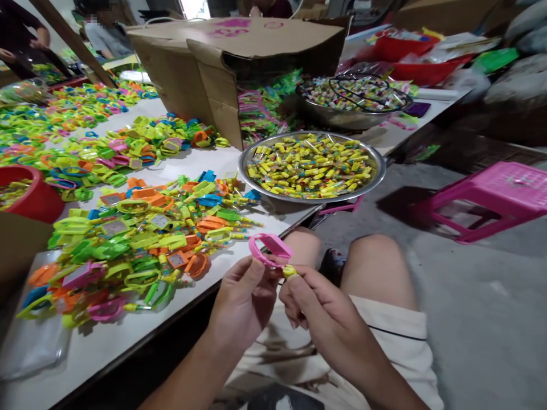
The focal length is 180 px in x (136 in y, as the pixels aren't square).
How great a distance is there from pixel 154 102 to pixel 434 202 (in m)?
1.711

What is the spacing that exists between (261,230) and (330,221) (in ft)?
2.418

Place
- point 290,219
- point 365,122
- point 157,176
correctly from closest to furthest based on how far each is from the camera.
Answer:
1. point 290,219
2. point 157,176
3. point 365,122

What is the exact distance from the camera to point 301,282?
188 mm

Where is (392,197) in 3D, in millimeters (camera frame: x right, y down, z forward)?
(739, -64, 1218)

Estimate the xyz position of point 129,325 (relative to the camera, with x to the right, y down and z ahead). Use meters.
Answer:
(-0.264, 0.292, 0.295)

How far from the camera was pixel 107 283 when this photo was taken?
294 mm

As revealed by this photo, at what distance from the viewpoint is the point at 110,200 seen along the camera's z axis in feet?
1.238

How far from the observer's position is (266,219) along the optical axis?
1.447 feet

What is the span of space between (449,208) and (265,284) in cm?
141.0

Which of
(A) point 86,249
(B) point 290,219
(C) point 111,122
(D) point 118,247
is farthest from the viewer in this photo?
(C) point 111,122

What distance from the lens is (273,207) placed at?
46.4 cm

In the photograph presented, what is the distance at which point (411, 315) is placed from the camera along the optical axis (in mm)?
328

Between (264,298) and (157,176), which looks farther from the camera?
(157,176)

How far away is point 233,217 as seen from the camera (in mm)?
399

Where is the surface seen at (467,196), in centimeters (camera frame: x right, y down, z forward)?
(82.5, -4.7, 87.5)

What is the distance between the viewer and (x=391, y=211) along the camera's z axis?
1.155 m

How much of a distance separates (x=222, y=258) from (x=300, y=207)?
249 millimetres

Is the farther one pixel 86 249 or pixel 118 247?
pixel 118 247

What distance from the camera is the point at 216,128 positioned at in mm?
643

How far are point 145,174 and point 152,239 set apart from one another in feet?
1.283

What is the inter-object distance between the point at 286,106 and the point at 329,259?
2.980 ft

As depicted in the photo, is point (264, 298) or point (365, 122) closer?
point (264, 298)
